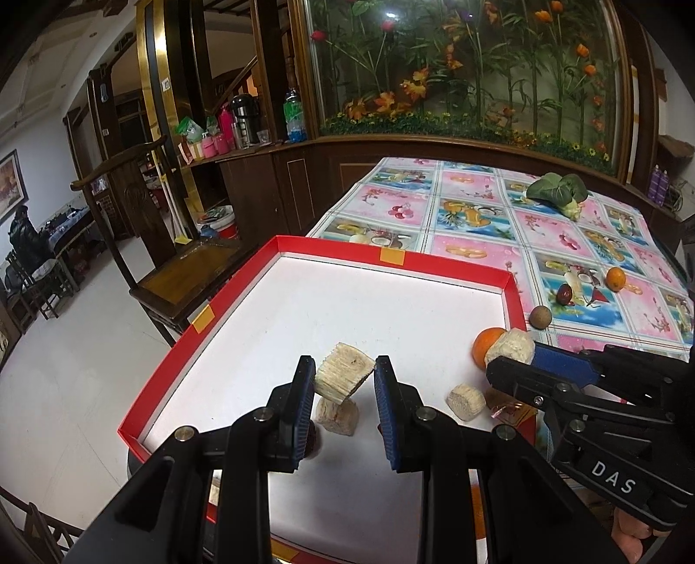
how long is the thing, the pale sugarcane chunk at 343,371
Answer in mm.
26 mm
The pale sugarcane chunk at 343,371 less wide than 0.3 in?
Nope
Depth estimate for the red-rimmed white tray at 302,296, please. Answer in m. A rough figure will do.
0.25 m
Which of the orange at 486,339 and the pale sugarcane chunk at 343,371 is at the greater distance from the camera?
The orange
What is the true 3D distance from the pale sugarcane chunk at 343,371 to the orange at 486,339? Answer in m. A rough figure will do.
0.12 m
